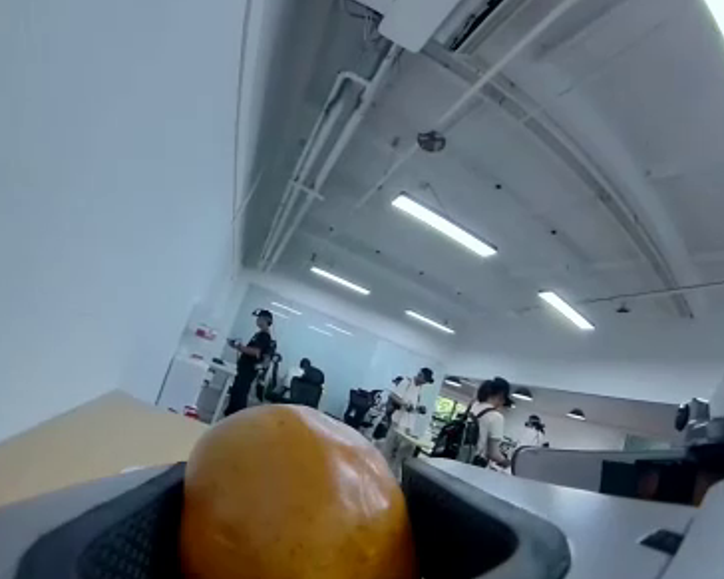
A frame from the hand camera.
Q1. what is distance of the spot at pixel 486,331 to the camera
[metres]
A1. 6.026 m

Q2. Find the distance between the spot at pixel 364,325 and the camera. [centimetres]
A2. 548.0 cm

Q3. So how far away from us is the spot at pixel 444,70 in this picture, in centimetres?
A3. 191.2 cm

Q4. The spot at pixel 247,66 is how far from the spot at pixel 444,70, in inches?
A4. 59.7 in

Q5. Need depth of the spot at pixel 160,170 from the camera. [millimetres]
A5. 709 mm

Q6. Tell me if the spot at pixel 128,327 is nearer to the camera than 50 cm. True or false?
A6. False

